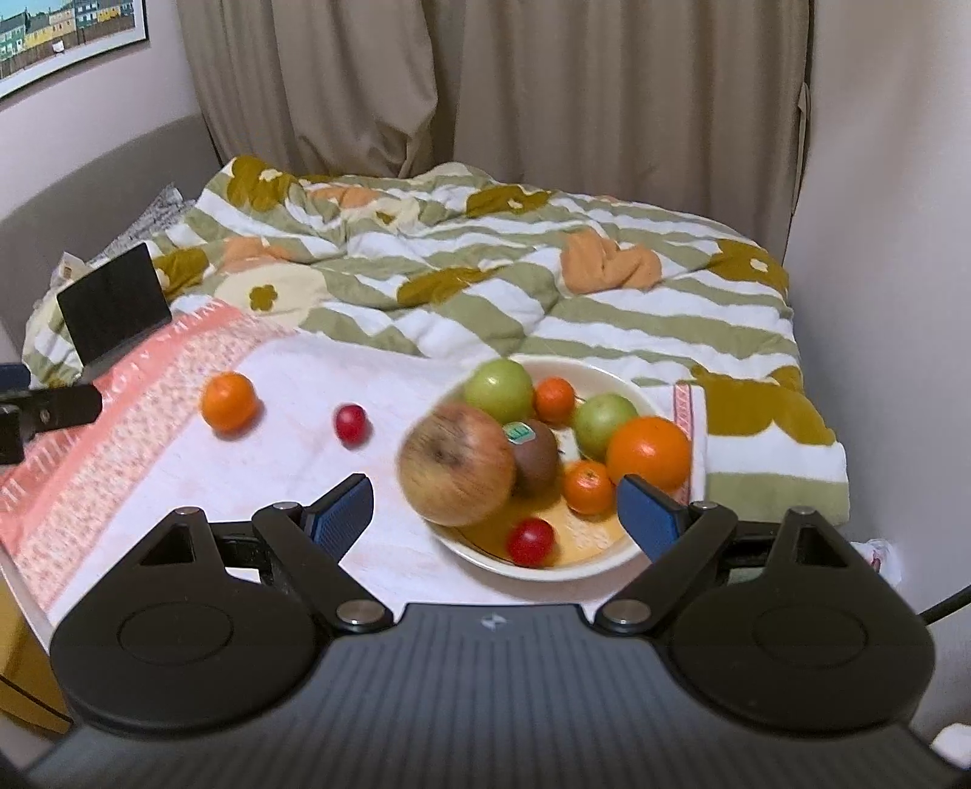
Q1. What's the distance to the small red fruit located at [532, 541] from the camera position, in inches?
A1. 10.6 in

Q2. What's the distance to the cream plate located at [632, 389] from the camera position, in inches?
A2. 14.3 in

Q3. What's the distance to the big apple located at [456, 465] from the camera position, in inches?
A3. 9.8 in

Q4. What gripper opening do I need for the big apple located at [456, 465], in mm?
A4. 70 mm

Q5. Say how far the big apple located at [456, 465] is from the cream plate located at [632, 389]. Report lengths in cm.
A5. 18.1 cm

